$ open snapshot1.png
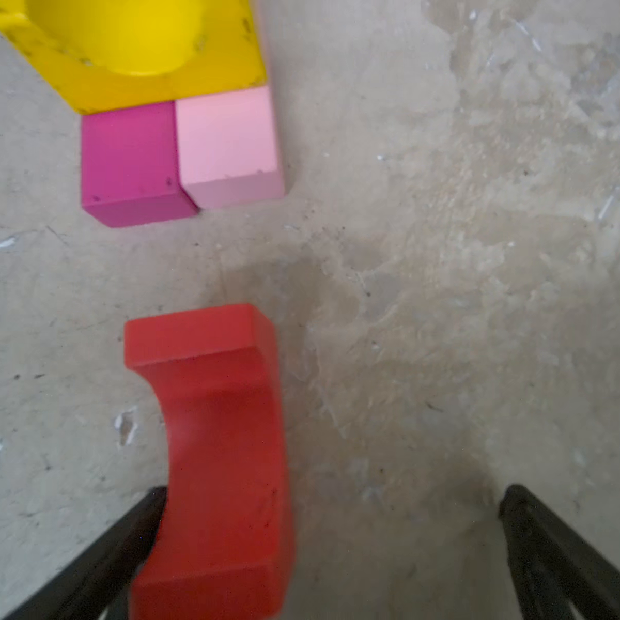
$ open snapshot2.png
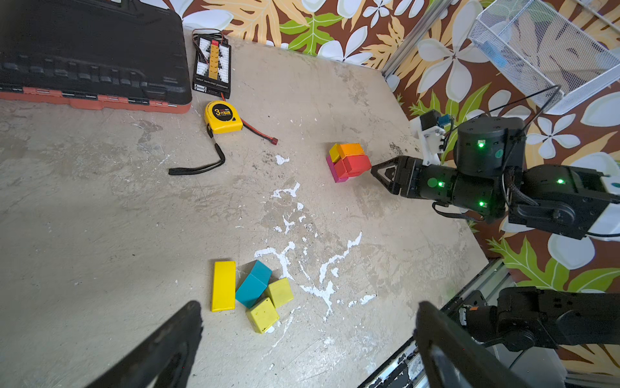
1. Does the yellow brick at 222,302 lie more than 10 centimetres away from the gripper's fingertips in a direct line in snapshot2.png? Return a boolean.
True
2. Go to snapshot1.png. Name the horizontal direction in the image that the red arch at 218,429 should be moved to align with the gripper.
Right
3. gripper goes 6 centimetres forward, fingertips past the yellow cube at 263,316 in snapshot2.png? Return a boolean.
False
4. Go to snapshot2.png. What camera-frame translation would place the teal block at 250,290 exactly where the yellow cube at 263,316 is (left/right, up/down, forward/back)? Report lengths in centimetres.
Right: 2.1 centimetres; down: 2.5 centimetres; back: 1.7 centimetres
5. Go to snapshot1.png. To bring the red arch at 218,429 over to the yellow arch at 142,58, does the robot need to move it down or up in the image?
Up
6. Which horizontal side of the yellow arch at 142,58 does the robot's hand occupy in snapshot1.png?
Right
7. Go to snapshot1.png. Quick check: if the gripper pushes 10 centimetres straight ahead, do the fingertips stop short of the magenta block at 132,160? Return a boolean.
False
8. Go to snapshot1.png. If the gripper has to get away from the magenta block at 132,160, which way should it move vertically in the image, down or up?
Down
